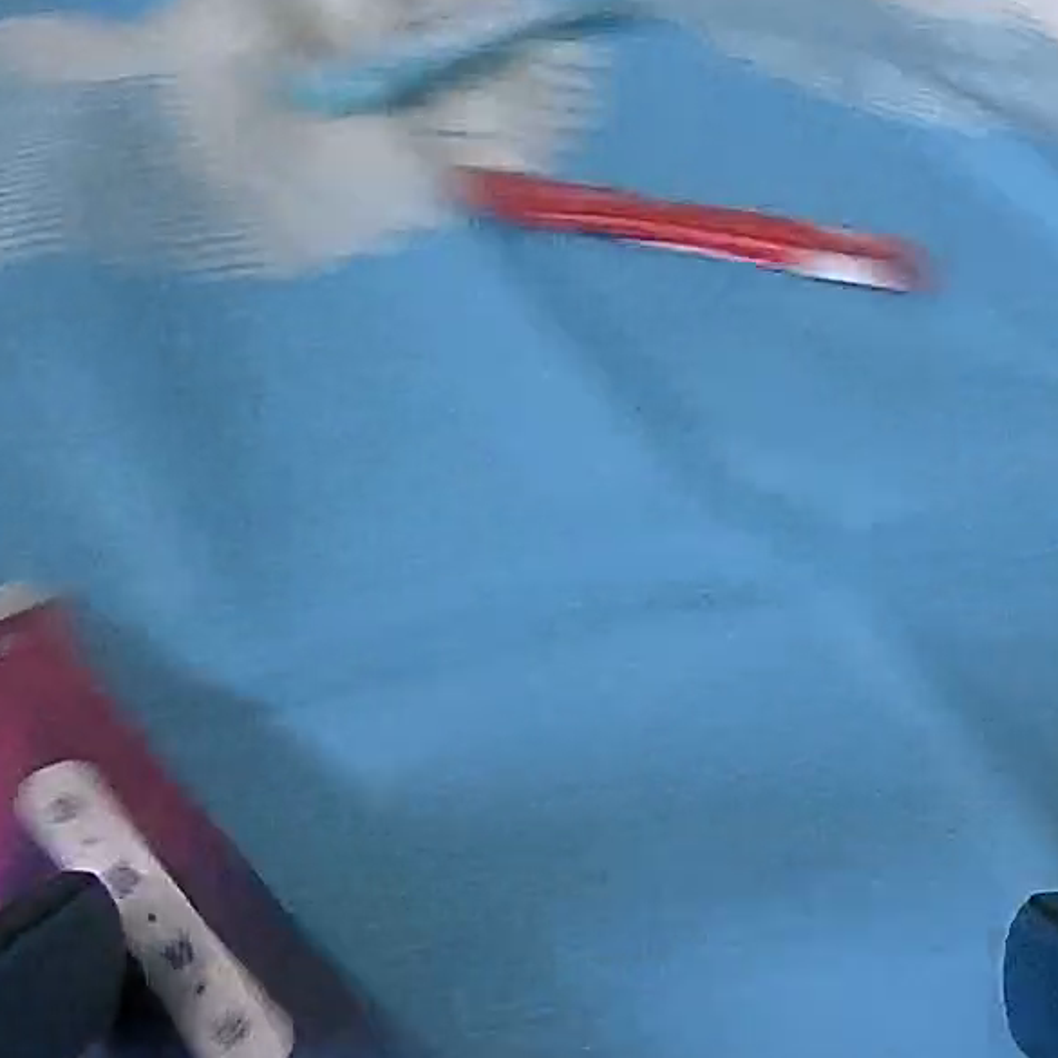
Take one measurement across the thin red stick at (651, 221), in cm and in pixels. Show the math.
True size ≈ 11.1 cm
Edges: (465, 189), (925, 270)
Size in pixels = √((925 - 465)² + (270 - 189)²) = 467 px
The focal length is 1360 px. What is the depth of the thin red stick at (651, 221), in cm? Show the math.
Distance from the camera = focal length × true size / size in pixels = 1360 × 11.1 / 467 = 32.3 cm
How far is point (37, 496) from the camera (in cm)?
22.2
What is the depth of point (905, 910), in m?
0.175
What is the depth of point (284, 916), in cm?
15.9
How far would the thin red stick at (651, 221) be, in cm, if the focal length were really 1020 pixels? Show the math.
Distance from the camera = focal length × true size / size in pixels = 1020 × 11.1 / 467 = 24.2 cm
